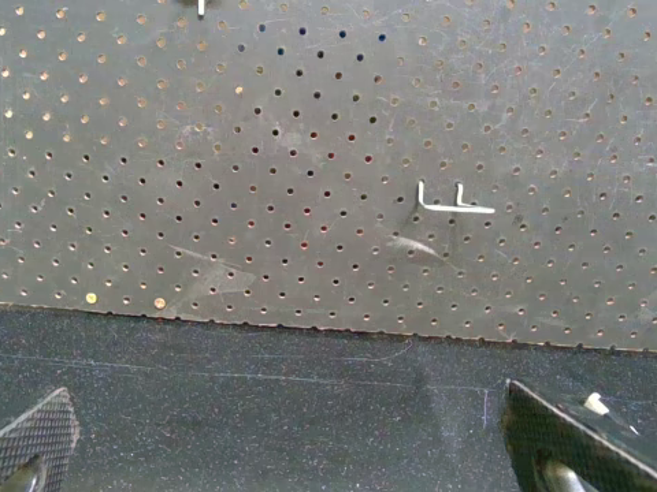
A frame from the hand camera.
**Question:** The surface at (289, 287) — depth?
**Answer:** about 0.328 m

**Question:** what's the real distance the surface at (304, 29) to the surface at (289, 287)
**Answer:** about 0.176 m

**Question:** Could you check which is nearer to the camera, the surface at (92, 37) or the surface at (496, 360)?
**Answer:** the surface at (92, 37)

**Question:** Estimate how far from the lens the surface at (49, 432) is.
**Answer:** about 0.085 m

